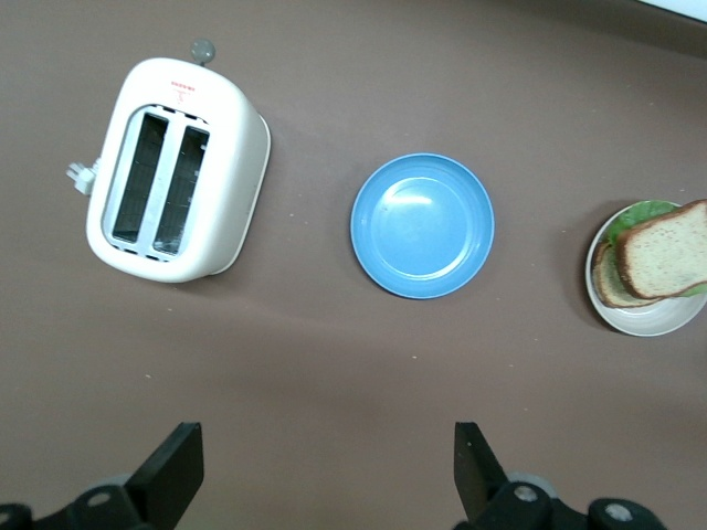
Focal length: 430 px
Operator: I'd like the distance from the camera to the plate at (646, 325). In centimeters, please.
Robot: 63.0
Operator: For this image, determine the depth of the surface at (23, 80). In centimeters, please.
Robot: 55.1
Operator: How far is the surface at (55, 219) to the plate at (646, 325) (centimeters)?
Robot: 85.1
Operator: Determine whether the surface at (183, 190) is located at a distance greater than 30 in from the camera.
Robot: No.
